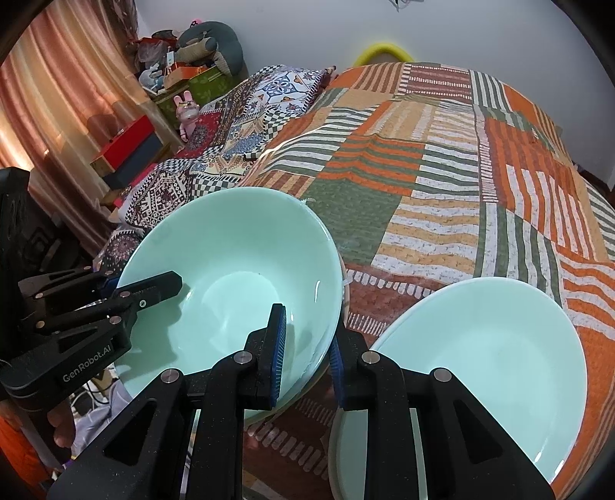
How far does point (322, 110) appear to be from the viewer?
0.473 m

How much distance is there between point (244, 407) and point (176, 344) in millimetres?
109

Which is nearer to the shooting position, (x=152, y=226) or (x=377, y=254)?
(x=377, y=254)

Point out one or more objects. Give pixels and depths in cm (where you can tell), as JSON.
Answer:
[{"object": "green bowl", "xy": [238, 277], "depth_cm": 16.8}, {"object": "green plate", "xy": [500, 354]}]

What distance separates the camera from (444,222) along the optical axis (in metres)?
0.186

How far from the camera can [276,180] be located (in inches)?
11.48

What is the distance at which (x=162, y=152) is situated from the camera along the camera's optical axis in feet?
2.665

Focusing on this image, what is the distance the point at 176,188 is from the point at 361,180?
1.744ft

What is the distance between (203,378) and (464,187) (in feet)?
0.905

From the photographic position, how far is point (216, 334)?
15.2cm

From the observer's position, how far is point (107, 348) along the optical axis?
0.253 feet

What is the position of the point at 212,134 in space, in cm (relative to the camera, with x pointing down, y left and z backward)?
(-41.5, 30.2, -69.8)

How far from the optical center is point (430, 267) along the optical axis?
164 mm

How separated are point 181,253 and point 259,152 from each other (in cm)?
38.9

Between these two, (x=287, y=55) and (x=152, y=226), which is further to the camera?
(x=287, y=55)

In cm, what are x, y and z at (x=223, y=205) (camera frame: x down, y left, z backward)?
(-3.5, 5.3, -15.6)

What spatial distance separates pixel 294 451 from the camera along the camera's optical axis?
11.4cm
